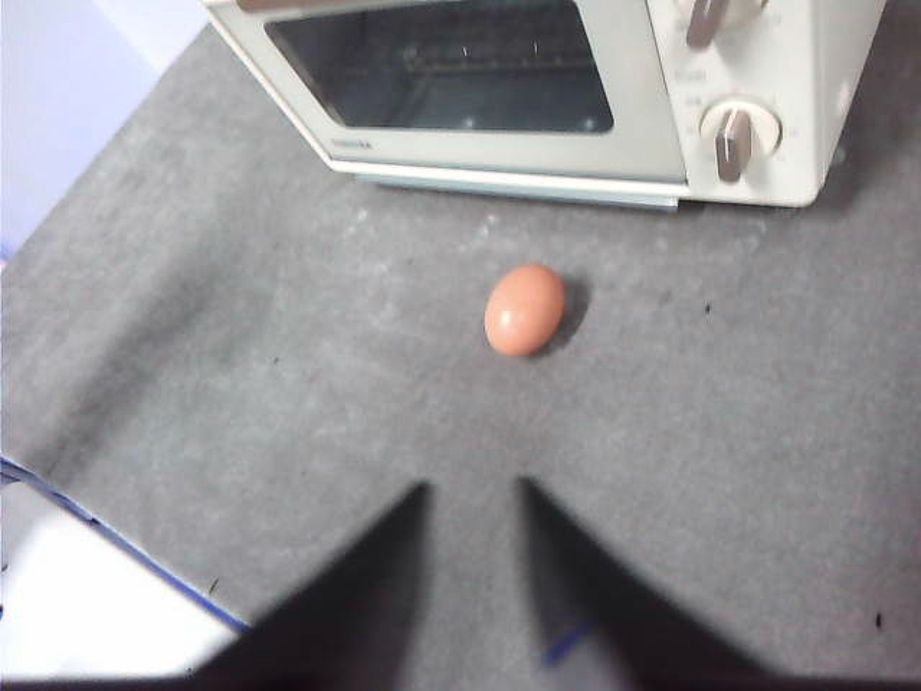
estimated width of the egg:
5 cm
